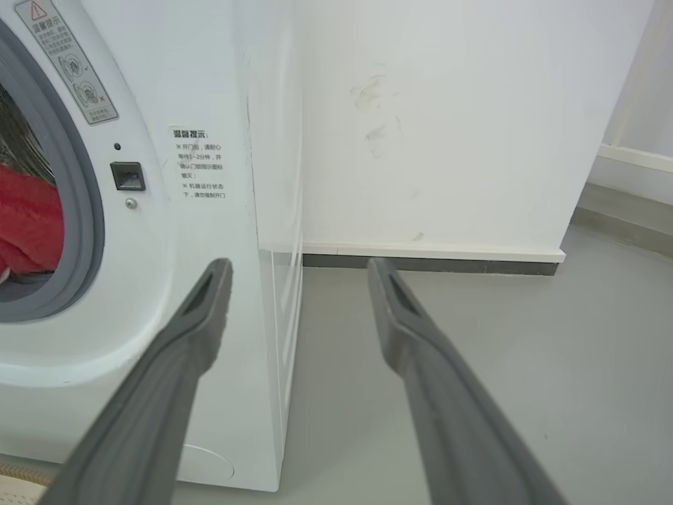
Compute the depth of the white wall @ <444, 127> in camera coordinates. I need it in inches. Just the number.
31.0
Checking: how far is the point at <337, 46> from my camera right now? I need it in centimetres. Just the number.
70.4
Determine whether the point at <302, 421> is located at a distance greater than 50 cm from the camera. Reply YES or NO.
YES
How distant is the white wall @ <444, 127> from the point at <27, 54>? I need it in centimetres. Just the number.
74.5
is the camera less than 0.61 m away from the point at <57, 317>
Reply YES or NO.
YES
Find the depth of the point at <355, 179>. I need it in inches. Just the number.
33.7
